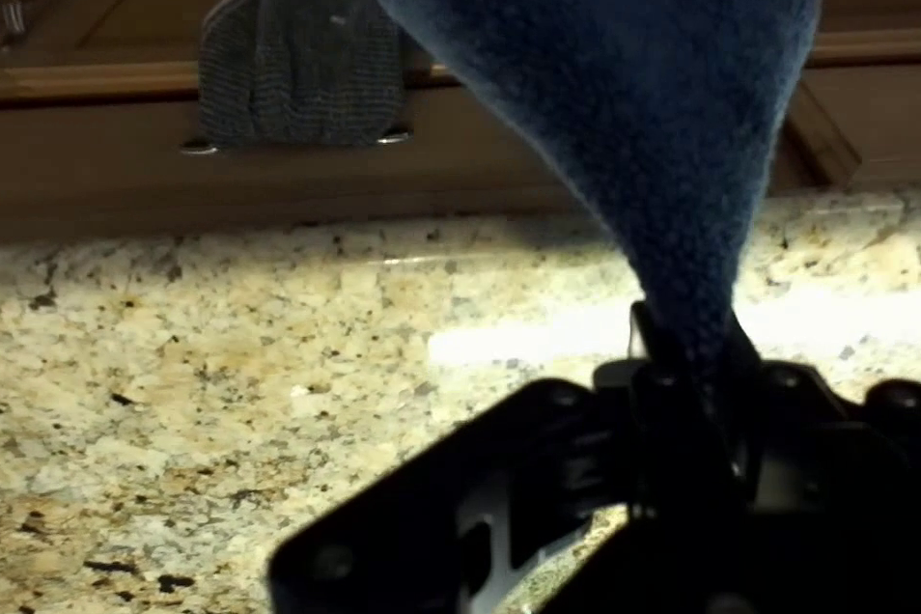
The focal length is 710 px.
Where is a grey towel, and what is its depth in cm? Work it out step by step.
Position in the image: (302, 60)
Edges: (201, 45), (398, 43)
Span in the image = √((398 - 201)² + (45 - 43)²) = 197 px
True span ≈ 11.4 cm
Depth = focal length × true span / span in the image = 710 × 11.4 / 197 = 41.1 cm
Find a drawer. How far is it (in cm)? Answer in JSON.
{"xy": [881, 129], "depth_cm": 41.4}
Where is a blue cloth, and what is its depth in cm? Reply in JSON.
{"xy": [627, 45], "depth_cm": 15.2}
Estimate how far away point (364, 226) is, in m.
0.32
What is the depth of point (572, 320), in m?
0.35
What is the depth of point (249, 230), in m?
0.32
